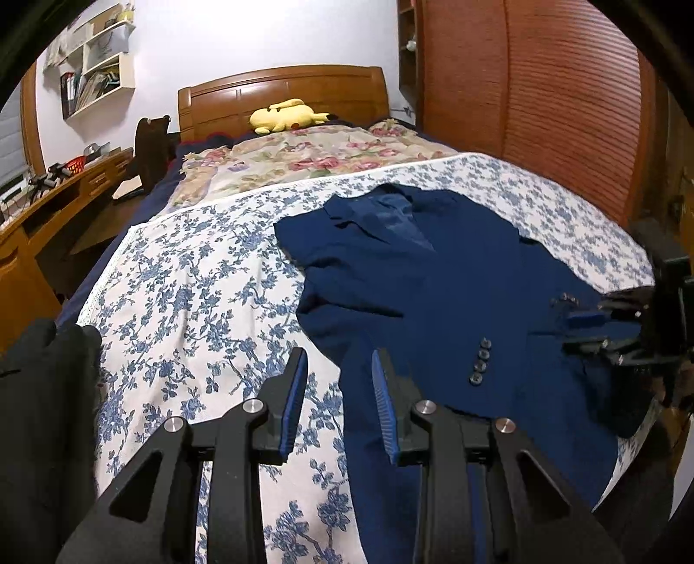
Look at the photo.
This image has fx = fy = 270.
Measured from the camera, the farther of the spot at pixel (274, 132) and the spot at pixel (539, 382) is the spot at pixel (274, 132).
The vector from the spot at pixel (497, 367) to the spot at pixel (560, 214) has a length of 23.7 in.
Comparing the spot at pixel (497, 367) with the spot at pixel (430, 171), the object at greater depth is the spot at pixel (430, 171).
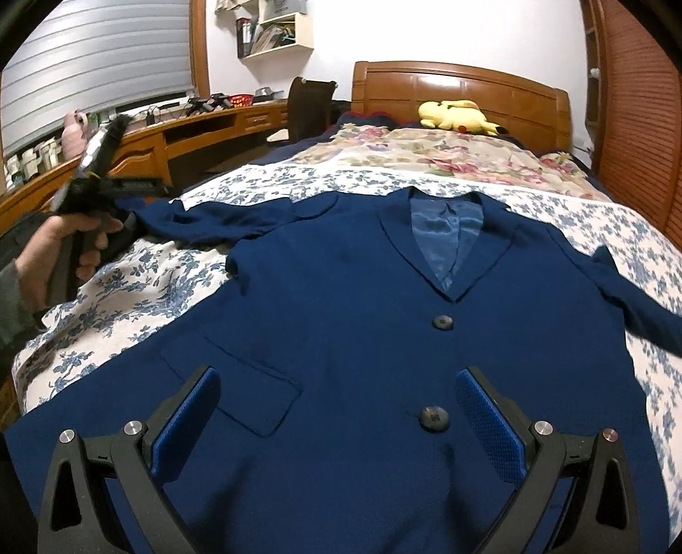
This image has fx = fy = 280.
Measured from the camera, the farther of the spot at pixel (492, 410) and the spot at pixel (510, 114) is the spot at pixel (510, 114).
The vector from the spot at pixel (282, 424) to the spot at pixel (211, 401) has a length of 2.1 in.
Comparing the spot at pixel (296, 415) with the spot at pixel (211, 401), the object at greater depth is the spot at pixel (296, 415).
